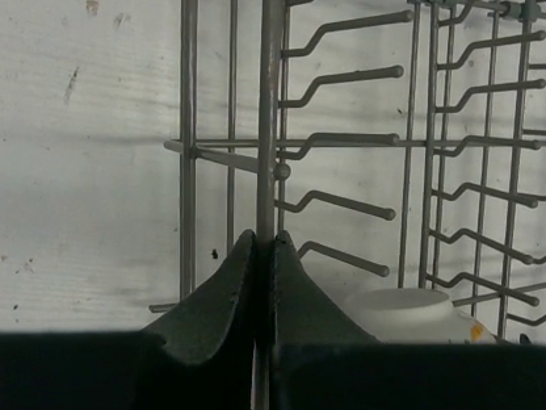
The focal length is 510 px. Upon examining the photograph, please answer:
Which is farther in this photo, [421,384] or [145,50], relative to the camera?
[145,50]

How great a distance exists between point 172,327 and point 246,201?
8.59 inches

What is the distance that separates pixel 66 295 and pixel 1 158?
0.073 m

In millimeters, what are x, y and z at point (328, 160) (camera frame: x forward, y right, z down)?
(318, 35, -28)

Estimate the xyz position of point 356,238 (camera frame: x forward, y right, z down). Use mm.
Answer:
(339, 55, 22)

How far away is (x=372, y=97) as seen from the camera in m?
0.328

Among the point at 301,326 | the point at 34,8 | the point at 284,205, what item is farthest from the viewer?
the point at 284,205

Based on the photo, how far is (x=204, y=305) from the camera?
93mm

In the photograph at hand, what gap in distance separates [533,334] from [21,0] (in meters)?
0.445

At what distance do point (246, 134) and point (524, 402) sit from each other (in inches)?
10.57

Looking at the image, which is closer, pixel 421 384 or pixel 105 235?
pixel 421 384

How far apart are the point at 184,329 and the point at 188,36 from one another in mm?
206

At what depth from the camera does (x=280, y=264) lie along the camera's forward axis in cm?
11.7

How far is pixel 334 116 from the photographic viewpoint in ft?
1.039

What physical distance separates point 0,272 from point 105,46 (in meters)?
0.118

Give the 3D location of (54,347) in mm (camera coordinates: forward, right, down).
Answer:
(35, -15, 9)

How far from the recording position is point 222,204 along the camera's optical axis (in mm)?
297

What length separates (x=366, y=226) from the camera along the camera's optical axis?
0.341 metres

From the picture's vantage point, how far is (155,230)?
10.90 inches

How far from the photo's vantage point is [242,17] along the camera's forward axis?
282 millimetres

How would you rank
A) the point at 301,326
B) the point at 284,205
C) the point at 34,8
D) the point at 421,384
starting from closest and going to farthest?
the point at 421,384 < the point at 301,326 < the point at 34,8 < the point at 284,205

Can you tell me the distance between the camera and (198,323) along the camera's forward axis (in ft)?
0.277
